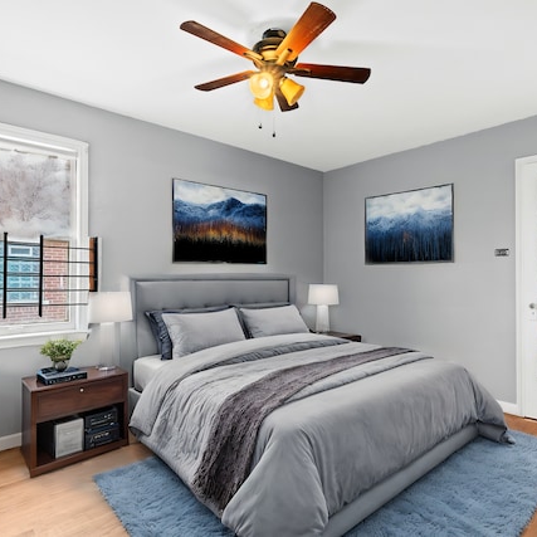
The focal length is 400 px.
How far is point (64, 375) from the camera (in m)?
2.643
